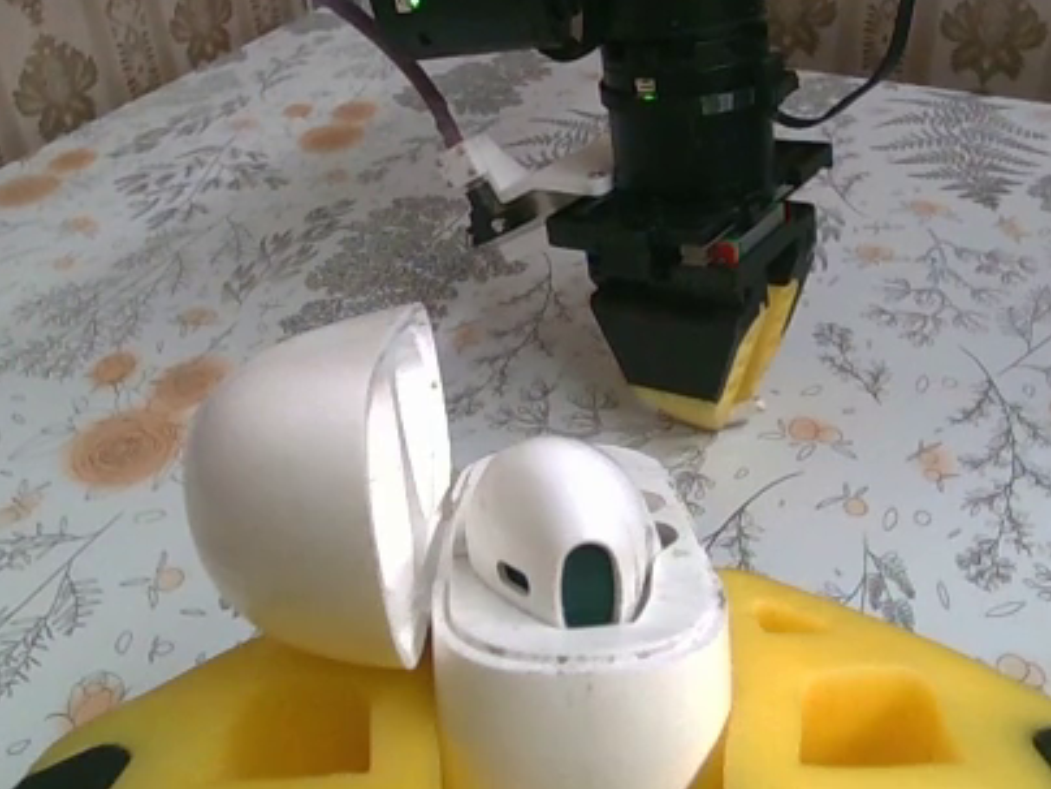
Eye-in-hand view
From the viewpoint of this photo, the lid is 0.061 m away.
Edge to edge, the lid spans 0.019 m.
